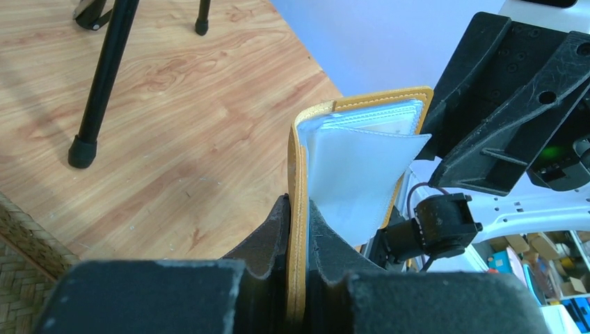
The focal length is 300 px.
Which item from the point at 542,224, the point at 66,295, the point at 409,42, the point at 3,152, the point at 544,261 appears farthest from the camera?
the point at 544,261

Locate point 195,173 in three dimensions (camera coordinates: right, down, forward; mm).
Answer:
(-116, 4, 331)

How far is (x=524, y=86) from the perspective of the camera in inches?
6.63

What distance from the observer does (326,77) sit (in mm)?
683

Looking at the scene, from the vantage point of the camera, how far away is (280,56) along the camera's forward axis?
0.576m

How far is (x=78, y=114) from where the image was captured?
272mm

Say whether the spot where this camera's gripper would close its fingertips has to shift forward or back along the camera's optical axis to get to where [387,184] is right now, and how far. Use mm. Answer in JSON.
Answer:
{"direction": "forward", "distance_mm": 23}

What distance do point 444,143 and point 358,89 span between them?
0.536 m

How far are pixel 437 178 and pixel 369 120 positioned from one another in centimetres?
5.2

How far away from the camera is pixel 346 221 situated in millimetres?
182

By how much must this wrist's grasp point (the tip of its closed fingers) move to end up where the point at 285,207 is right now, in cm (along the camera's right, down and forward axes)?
(-0.5, -0.2, -2.3)

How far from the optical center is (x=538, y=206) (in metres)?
0.421

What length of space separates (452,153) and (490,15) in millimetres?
108

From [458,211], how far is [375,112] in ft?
1.235

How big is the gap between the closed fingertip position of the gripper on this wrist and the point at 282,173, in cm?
28.3

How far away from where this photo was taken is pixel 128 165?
0.933 feet

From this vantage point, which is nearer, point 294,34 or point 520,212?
point 520,212

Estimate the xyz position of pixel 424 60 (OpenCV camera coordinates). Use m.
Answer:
(0.264, -0.231, 0.635)

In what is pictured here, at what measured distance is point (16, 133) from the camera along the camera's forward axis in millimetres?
233

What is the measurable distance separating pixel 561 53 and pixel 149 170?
33.0 cm

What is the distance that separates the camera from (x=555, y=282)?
3.467 meters

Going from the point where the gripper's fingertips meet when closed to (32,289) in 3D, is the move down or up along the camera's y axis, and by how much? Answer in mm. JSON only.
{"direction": "down", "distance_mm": 63}

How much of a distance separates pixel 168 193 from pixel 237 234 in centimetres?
8.6

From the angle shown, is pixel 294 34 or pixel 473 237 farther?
pixel 294 34

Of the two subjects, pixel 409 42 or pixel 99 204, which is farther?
pixel 409 42

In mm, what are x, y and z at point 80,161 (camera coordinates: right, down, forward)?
(-181, -7, 245)

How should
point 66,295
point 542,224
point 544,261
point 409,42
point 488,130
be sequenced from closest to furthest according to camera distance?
point 66,295 → point 488,130 → point 542,224 → point 409,42 → point 544,261
